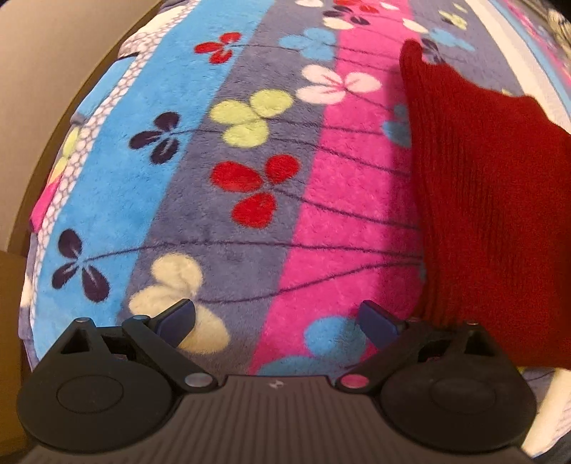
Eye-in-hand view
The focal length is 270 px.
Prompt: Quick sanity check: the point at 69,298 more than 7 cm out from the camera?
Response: Yes.

